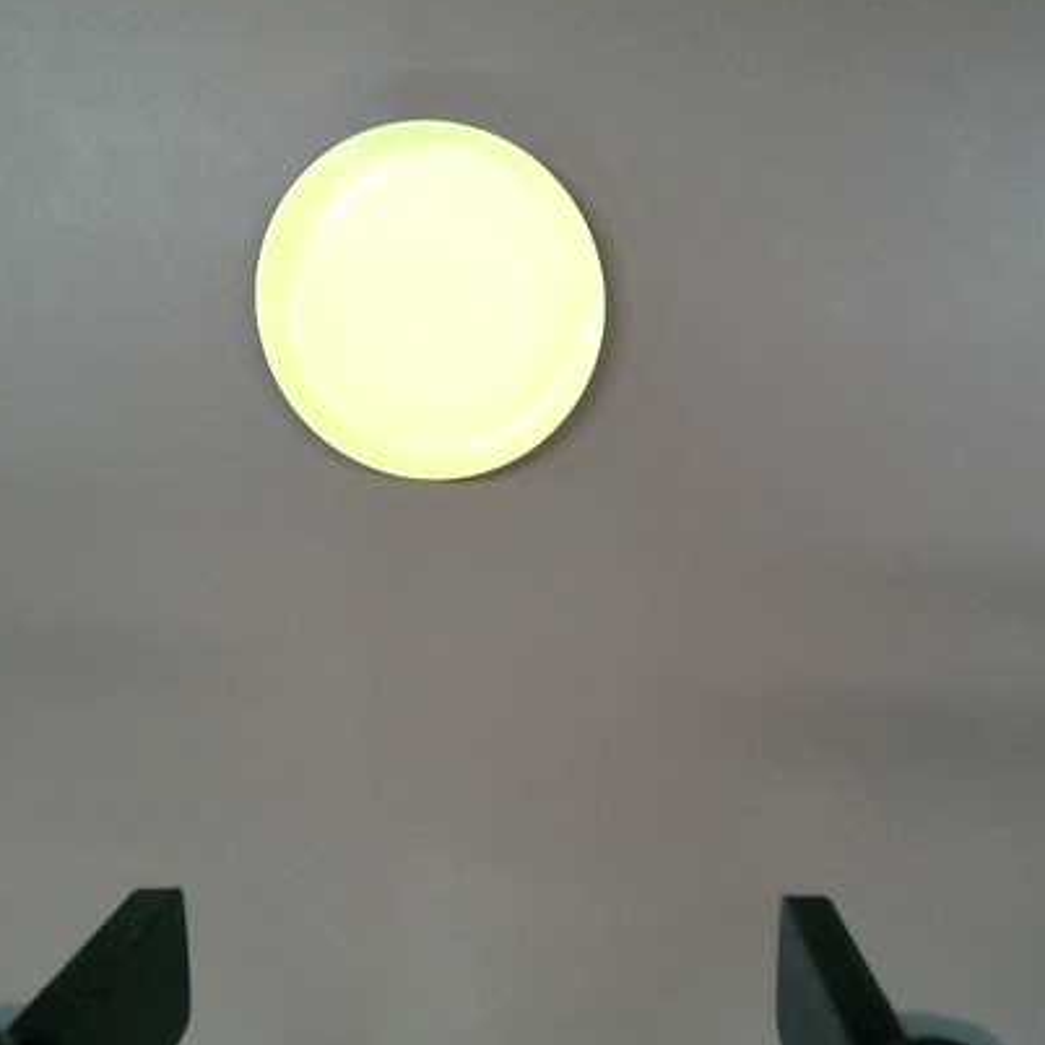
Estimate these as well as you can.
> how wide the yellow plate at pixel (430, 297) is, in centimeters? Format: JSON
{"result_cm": 18.8}
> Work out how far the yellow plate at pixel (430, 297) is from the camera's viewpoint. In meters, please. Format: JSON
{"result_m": 0.545}
